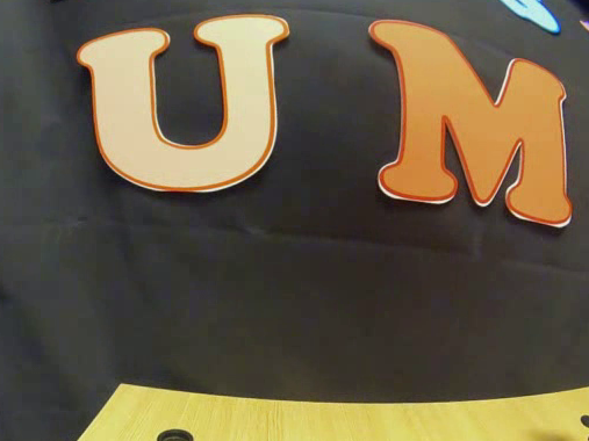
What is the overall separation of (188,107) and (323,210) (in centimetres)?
26.1

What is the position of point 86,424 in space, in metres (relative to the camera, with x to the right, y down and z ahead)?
(-0.387, 0.456, 0.541)

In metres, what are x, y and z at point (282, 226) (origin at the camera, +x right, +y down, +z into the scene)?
(-0.017, 0.011, 0.552)

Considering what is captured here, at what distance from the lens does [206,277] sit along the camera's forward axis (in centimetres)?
56.8

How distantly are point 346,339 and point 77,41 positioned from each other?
2.434 feet

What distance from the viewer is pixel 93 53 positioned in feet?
1.697

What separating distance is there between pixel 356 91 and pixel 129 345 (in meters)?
0.617

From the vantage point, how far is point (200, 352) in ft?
1.927

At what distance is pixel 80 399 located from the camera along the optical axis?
53.8cm

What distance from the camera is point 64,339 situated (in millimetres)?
526

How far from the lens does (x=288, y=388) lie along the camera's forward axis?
60.1 centimetres

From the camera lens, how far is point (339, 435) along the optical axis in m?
0.502

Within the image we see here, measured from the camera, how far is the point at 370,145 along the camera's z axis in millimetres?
525

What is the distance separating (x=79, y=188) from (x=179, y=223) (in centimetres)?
18.9

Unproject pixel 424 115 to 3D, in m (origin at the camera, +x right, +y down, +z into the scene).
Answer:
(0.203, -0.178, 0.508)

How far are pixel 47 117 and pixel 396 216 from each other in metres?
0.587

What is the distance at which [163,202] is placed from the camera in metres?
0.554

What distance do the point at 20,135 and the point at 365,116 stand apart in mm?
547
